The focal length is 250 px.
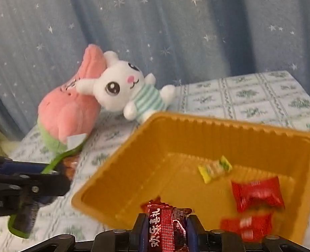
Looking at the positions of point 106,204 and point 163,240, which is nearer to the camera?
point 163,240

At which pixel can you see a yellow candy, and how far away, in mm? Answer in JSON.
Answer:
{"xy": [215, 174], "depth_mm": 346}

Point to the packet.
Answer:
(61, 158)

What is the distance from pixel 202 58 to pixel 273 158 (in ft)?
1.328

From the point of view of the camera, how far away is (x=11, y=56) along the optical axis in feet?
3.311

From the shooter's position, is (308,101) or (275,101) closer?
(308,101)

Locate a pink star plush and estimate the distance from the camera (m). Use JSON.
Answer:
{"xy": [68, 110], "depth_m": 0.484}

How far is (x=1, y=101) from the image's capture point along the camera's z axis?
125.1cm

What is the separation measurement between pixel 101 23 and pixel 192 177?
0.611m

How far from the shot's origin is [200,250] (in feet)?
0.286

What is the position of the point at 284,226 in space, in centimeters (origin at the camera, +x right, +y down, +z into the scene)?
(14.6, 11.0, 23.8)

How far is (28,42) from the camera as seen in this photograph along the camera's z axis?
0.904 m

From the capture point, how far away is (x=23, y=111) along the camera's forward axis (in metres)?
1.240

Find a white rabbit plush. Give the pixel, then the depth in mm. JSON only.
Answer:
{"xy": [128, 88], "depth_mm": 501}

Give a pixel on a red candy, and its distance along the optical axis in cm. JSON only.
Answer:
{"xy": [167, 237], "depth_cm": 11.8}

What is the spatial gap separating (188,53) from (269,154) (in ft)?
1.422

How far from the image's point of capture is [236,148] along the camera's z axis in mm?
348

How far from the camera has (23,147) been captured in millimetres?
673

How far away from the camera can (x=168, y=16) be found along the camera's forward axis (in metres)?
0.682

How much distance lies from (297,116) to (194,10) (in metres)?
0.355

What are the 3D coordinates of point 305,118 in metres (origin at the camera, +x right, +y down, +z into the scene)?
(0.276, -0.023, 0.402)

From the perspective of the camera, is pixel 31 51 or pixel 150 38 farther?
pixel 31 51
